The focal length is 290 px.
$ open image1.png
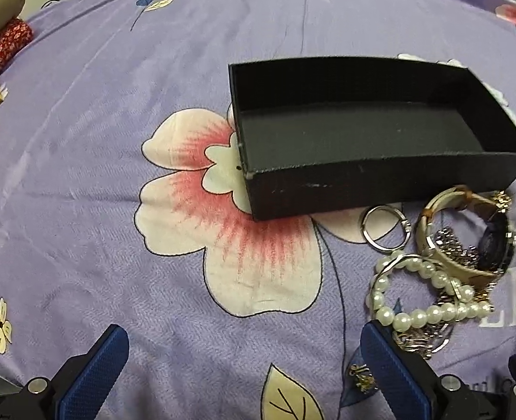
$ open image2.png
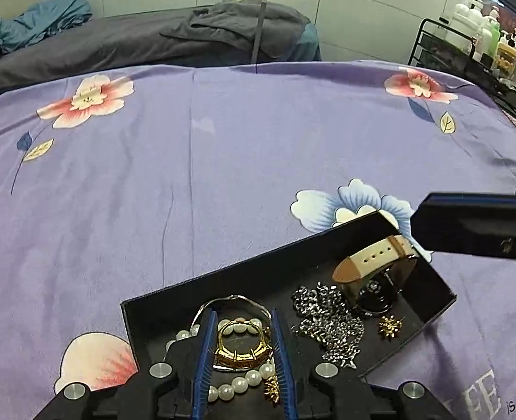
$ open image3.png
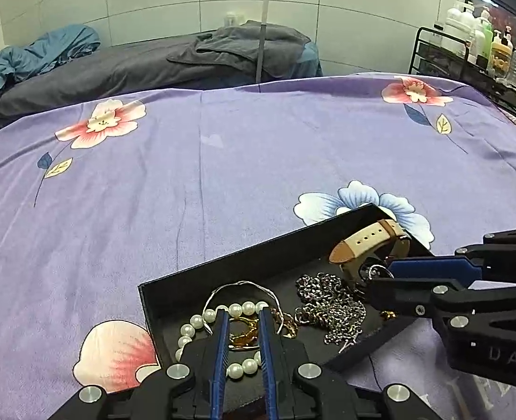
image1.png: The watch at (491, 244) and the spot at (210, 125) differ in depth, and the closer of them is the watch at (491, 244).
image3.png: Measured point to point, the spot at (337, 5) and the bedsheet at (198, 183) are 133.0 centimeters apart.
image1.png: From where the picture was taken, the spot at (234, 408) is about 11.7 centimeters away.
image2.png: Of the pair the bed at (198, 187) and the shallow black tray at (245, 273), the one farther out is the bed.
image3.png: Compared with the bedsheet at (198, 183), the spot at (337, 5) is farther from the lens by 78.6 centimeters.
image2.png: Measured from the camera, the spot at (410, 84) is 48.5 centimeters away.
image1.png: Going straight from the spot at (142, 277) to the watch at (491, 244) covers 20.6 centimeters.
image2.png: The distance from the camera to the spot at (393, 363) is 16.7 centimeters.
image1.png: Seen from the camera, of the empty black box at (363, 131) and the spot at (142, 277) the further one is the empty black box at (363, 131).
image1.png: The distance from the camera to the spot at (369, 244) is 15.4 centimeters.
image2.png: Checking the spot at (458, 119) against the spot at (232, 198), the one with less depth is the spot at (232, 198).
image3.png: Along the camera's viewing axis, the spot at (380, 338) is 15.8 centimeters out.
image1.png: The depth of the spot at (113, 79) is 24.5 centimeters.
